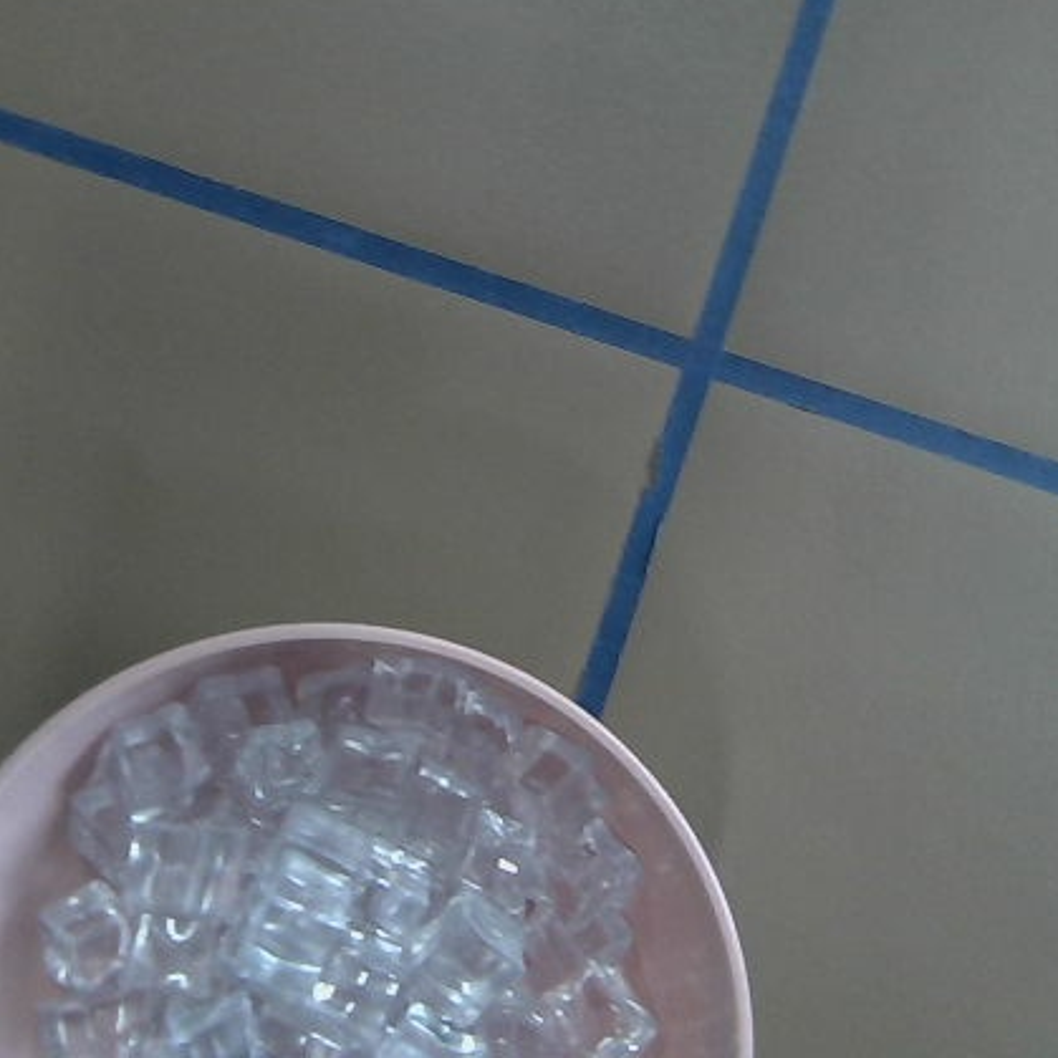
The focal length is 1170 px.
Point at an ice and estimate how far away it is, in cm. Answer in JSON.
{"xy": [87, 930], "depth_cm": 31.7}
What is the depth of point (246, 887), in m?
0.310
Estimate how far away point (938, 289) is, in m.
0.382
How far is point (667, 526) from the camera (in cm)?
37.8
